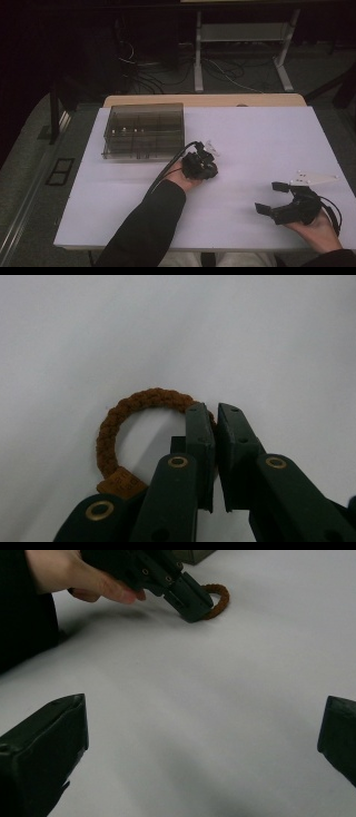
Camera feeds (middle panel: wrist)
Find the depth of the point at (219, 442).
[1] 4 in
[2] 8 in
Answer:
1
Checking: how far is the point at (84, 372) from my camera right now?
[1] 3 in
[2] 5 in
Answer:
2
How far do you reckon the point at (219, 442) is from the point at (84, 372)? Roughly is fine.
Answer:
3 in
